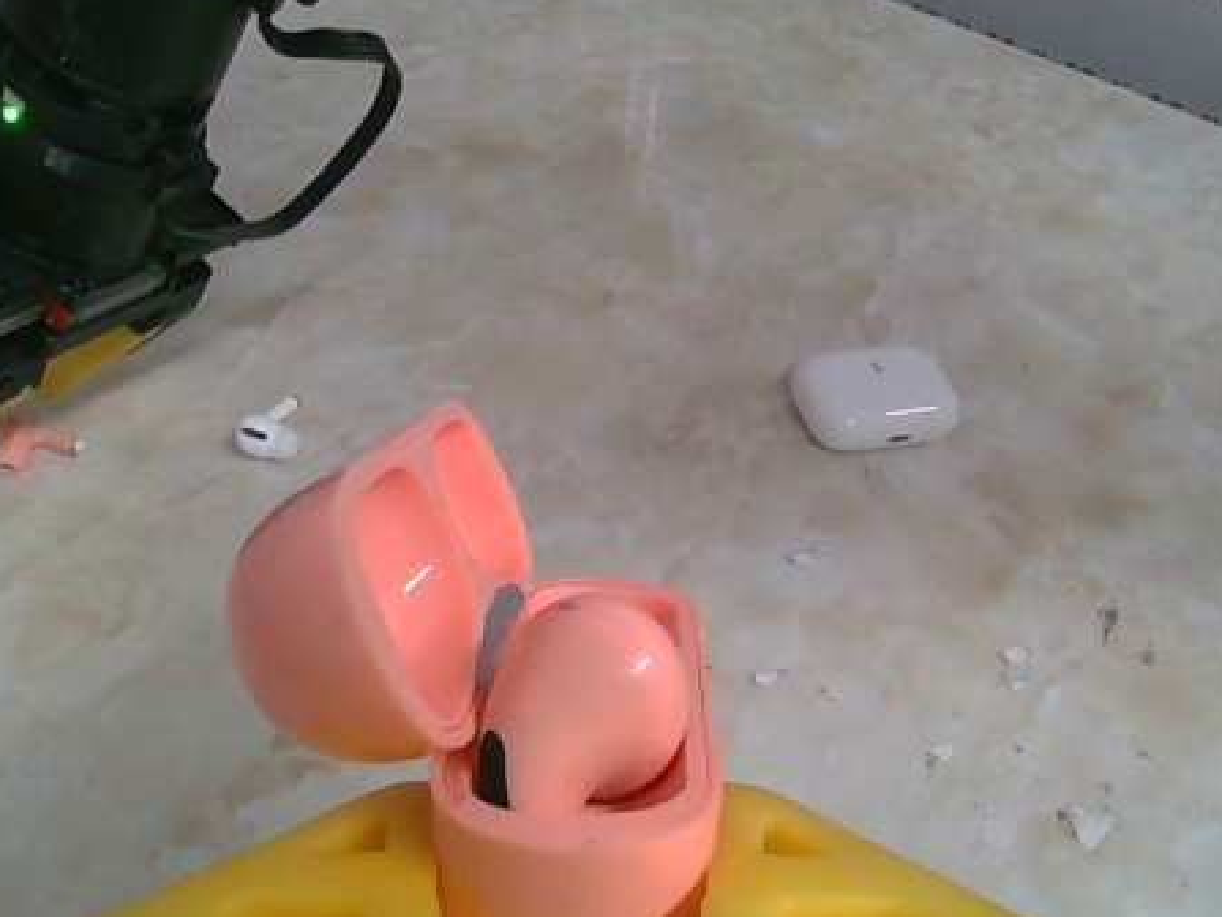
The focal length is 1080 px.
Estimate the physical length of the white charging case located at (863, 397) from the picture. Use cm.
5.8 cm.
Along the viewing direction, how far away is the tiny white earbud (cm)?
38.0 cm.
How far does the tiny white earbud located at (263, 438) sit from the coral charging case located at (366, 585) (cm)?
32.0 cm.
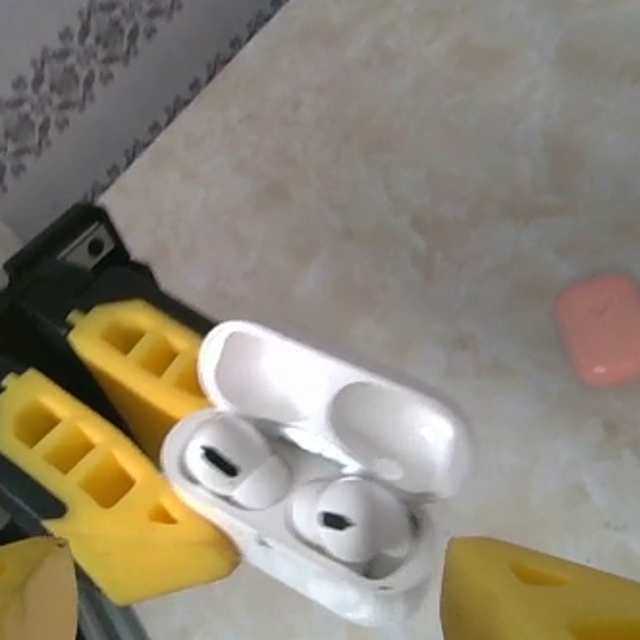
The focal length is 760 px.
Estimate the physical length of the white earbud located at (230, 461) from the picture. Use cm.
2.1 cm.
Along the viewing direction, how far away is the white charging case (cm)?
15.0 cm.
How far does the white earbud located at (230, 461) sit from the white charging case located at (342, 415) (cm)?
2.4 cm.
